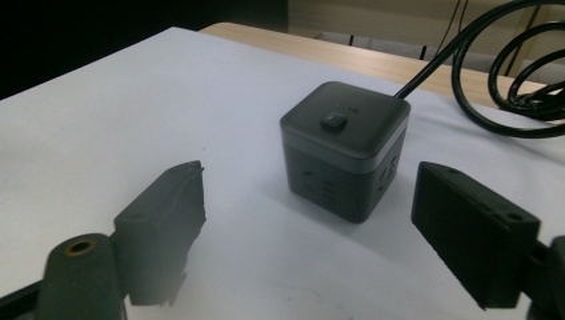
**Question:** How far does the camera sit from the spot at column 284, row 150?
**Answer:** ~6.9 in

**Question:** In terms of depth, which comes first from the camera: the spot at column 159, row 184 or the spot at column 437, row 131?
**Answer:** The spot at column 159, row 184

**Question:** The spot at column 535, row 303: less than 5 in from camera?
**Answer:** Yes

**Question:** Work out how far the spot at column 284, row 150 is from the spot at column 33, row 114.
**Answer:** ~12.7 in

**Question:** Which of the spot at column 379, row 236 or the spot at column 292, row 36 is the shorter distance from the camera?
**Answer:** The spot at column 379, row 236

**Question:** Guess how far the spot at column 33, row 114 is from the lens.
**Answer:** ~12.8 in

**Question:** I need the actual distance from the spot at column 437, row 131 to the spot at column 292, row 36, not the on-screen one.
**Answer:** ~12.1 in

